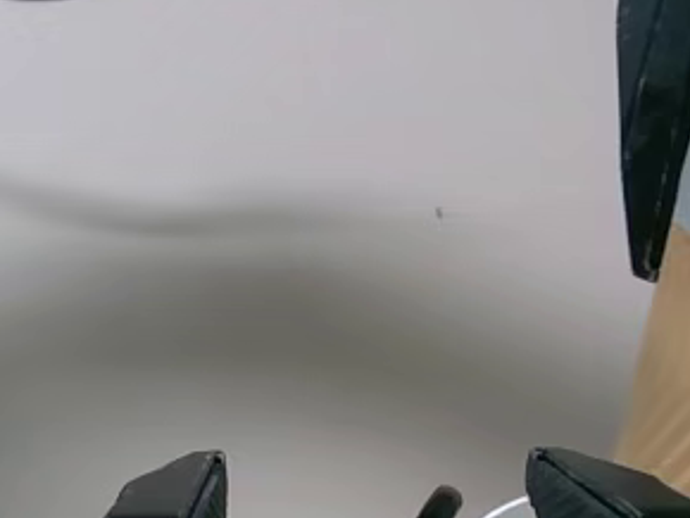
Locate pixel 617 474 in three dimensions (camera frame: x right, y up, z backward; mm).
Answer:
(27, -21, -92)

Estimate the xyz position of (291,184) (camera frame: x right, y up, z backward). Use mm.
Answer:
(-23, 31, -399)

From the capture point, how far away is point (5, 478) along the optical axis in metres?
0.305

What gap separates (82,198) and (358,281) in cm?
11.6

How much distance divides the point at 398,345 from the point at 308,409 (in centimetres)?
4.6

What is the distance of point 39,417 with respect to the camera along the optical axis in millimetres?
320

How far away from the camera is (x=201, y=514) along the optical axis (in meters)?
0.079

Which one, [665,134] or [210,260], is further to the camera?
[210,260]

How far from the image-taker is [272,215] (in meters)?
0.388

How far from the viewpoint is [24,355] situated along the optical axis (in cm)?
33.3

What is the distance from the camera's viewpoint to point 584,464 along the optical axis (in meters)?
0.096

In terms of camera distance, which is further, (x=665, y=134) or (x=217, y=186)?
(x=217, y=186)

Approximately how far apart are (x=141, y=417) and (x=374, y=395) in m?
0.086

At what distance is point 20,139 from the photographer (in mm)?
389

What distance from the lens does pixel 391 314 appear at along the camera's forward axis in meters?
0.370

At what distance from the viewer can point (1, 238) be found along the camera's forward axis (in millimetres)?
360

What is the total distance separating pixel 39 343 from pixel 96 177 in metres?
0.081

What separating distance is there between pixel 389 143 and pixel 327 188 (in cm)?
3.9

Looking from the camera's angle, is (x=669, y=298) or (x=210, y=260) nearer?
(x=669, y=298)

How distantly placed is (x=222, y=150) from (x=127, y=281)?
3.04 inches

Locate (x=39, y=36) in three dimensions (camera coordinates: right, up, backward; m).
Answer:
(-0.136, 0.098, -0.422)
